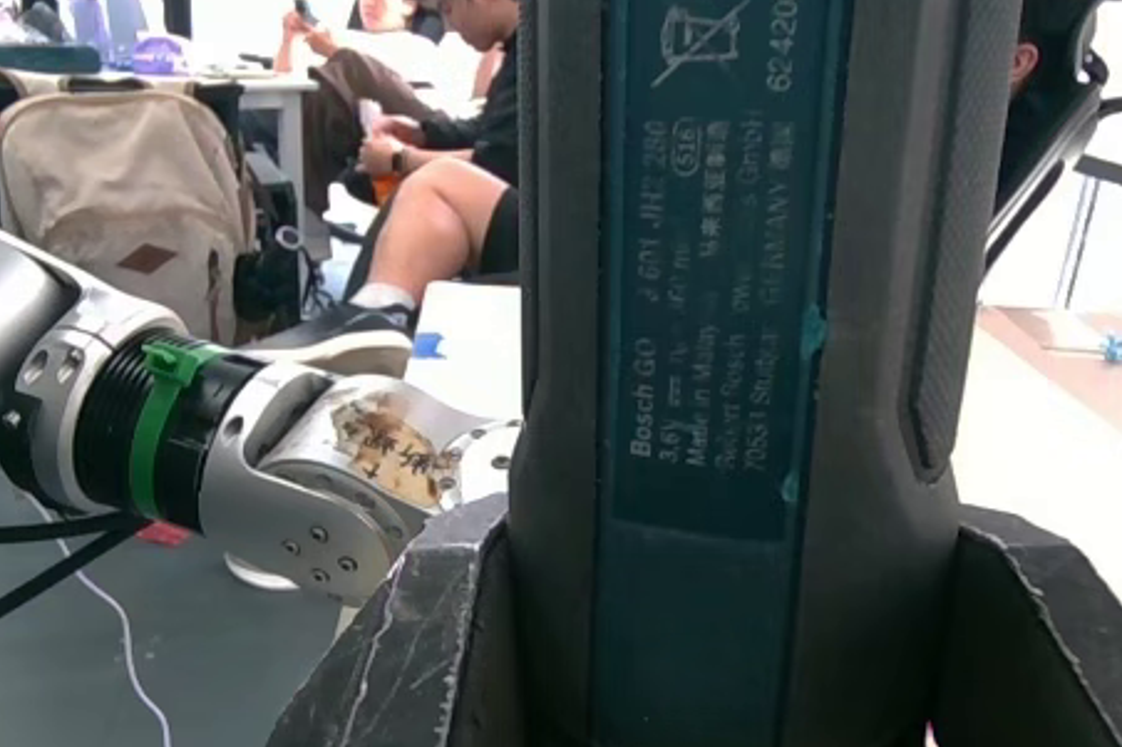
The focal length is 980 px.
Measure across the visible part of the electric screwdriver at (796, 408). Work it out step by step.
Real size: about 3.1 cm
Edges: (526, 403), (955, 411)
Size in pixels = sqrt((955 - 526)^2 + (411 - 403)^2) = 429 px
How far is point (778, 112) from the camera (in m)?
0.062
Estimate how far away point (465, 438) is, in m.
0.278
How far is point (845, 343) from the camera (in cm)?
6.5
